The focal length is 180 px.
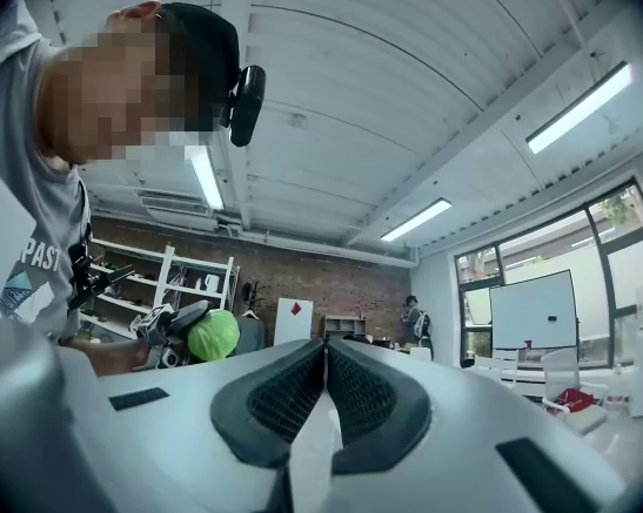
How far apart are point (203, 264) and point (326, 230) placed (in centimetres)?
216.4

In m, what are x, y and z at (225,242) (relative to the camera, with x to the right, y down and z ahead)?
(-1.802, -0.258, 3.105)

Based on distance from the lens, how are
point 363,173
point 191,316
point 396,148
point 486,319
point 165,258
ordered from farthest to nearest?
point 486,319 > point 165,258 > point 363,173 > point 396,148 > point 191,316

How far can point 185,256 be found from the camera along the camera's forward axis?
280.4 cm

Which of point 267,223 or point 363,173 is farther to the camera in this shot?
point 267,223

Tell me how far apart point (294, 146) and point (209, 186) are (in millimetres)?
980

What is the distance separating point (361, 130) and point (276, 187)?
1298 mm

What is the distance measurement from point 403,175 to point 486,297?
2715mm

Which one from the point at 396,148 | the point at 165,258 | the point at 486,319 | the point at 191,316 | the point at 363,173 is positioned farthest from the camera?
the point at 486,319

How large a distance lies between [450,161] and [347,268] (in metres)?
2.702

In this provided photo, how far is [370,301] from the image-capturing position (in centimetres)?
360.1

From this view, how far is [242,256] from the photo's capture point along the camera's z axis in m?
3.133

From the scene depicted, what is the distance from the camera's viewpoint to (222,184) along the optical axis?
2.205m

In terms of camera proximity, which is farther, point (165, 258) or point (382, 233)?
point (382, 233)

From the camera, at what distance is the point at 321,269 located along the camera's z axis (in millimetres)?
3503

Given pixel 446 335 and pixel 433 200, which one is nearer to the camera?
pixel 433 200

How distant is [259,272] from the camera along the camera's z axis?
3.137 metres

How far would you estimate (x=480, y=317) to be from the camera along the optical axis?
8.369 feet

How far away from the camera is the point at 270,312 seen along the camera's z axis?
299.4 cm

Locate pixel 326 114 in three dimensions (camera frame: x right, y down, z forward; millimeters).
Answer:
(35, -1185, 1247)

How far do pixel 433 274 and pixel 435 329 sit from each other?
1155 millimetres

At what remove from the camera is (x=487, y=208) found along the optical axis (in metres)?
2.054

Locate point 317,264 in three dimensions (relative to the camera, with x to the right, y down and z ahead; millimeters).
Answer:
(-70, 164, 3508)
